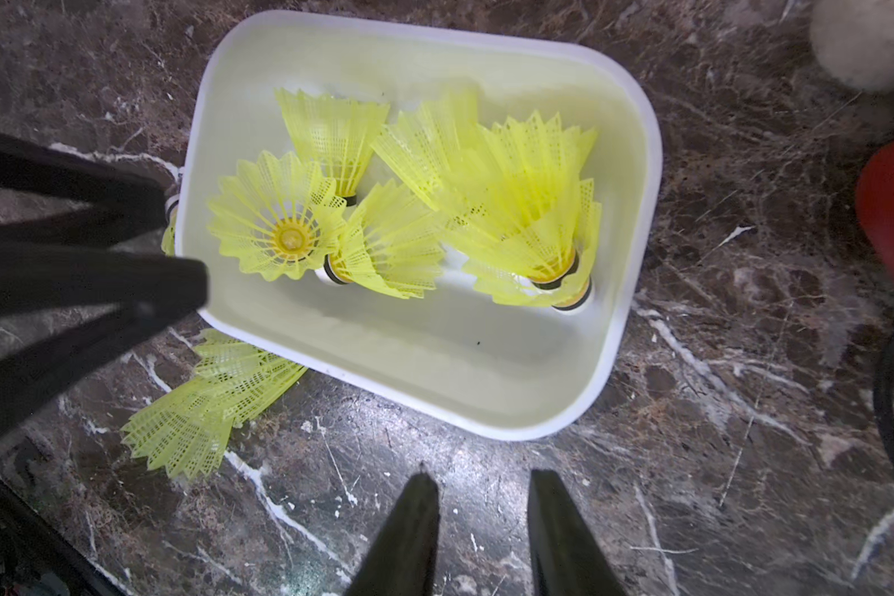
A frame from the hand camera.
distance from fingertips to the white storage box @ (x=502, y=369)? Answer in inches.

5.3 inches

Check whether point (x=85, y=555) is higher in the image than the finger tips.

No

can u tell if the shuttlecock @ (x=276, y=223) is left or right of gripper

Left

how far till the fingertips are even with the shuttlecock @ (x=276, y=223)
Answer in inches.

5.6 inches

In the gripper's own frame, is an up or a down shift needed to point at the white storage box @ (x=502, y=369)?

Down

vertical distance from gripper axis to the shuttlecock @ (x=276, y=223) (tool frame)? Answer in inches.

Up: 0.6 inches

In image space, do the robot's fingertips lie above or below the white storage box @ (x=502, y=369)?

Below

